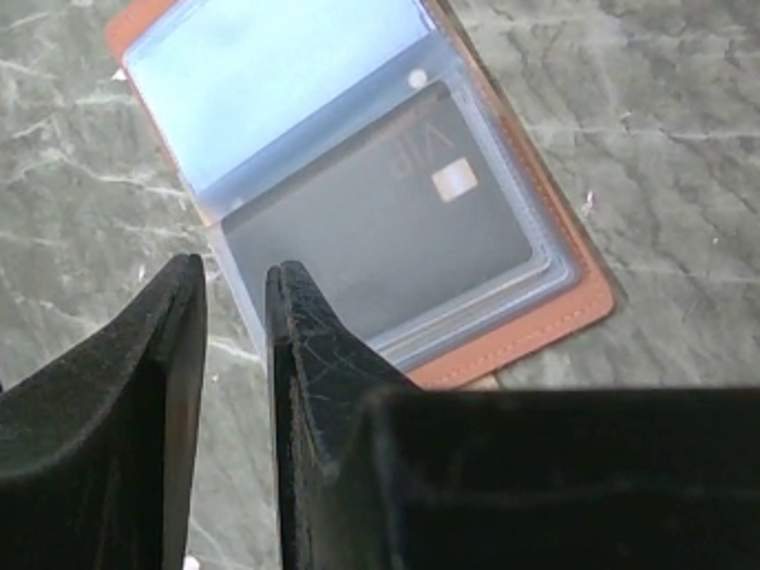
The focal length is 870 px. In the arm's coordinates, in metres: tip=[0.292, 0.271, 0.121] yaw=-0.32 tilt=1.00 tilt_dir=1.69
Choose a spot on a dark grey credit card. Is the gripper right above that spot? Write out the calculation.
Dark grey credit card: at (400, 224)
Spot straight below the gripper: (461, 225)
Error right in the image ~ -0.018 m
Error up in the image ~ -0.001 m
Image right, in the arm's axes = (cos(yaw), sin(yaw)) = (cos(-0.32), sin(-0.32)) = (0.949, -0.315)
Image up, in the arm's axes = (-sin(yaw), cos(yaw)) = (0.315, 0.949)
Move = error right * image right + error up * image up = -0.018 * (0.949, -0.315) + (-0.001) * (0.315, 0.949) = (-0.017, 0.005) m
Target = tip + move = (0.292, 0.271) + (-0.017, 0.005) = (0.275, 0.276) m
Distance to move = sqrt((-0.017)**2 + 0.005**2) = 0.018 m
Lined up (within 0.02 m)? 0.018 < 0.02, so yes
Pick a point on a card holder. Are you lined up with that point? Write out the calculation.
Card holder: at (336, 135)
Spot straight below the gripper: (461, 225)
Error right in the image ~ -0.039 m
Error up in the image ~ 0.024 m
Image right, in the arm's axes = (cos(yaw), sin(yaw)) = (cos(-0.32), sin(-0.32)) = (0.949, -0.315)
Image up, in the arm's axes = (-sin(yaw), cos(yaw)) = (0.315, 0.949)
Move = error right * image right + error up * image up = -0.039 * (0.949, -0.315) + 0.024 * (0.315, 0.949) = (-0.029, 0.035) m
Target = tip + move = (0.292, 0.271) + (-0.029, 0.035) = (0.263, 0.306) m
Distance to move = sqrt((-0.029)**2 + 0.035**2) = 0.045 m
Lined up (within 0.02 m)? 0.045 >= 0.02, so no
